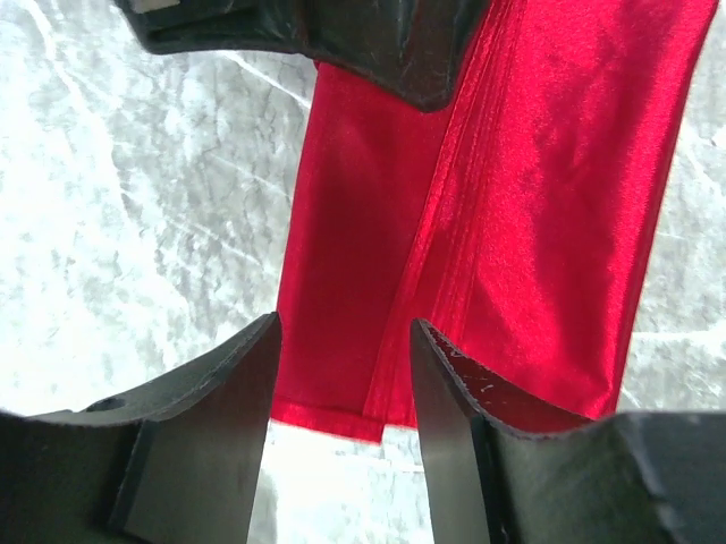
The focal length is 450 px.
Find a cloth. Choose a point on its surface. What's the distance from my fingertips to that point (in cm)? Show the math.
Where the fingertips would meet: at (343, 327), depth ≈ 14.9 cm
Cloth: at (495, 215), depth ≈ 19.7 cm
Ahead = object depth − fingertip depth = 19.7 − 14.9 = 4.8 cm
Right of the fingertips ≈ 6.5 cm
Down from the fingertips ≈ -4.4 cm
Straight-line distance = √(ahead² + right² + down²) = √(4.8² + 6.5² + (-4.4)²) = 9.2 cm
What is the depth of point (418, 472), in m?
0.211
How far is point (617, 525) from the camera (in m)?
0.034
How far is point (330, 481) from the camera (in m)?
0.214
